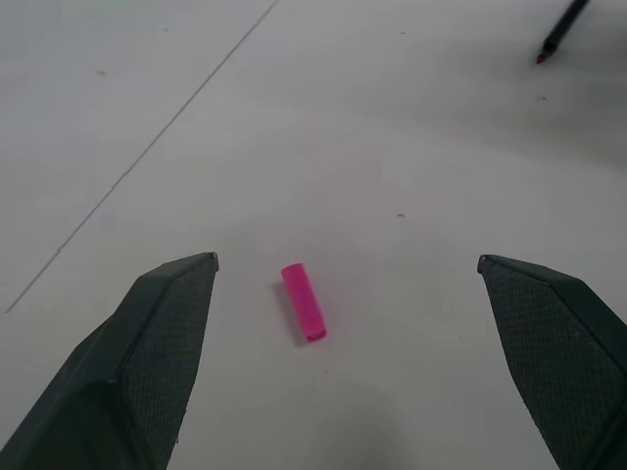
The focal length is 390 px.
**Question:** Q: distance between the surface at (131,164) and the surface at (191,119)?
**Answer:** They're about 4.8 centimetres apart.

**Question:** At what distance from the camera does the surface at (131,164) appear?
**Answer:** 23.2 centimetres or so.

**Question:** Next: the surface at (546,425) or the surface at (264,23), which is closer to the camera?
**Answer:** the surface at (546,425)

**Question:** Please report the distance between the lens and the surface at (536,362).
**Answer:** I'd estimate 7.7 centimetres.

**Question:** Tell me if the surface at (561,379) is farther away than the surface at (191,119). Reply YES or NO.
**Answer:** NO

